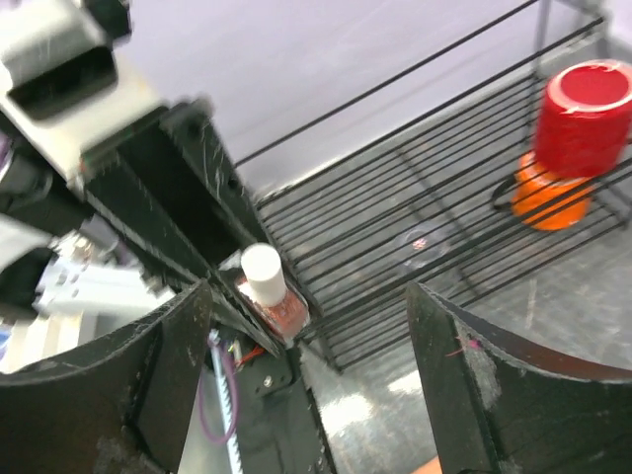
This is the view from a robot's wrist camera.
[request] Gripper needs to go left or right to reach the white cap @ [262, 267]?
[reply] left
[request] Determine whether the glitter nail polish bottle @ [279, 305] is positioned to the right of the gripper in the frame. Answer yes or no.
[reply] no
[request] How much distance separates the camera from the white cap @ [262, 267]?
[reply] 15.7 centimeters
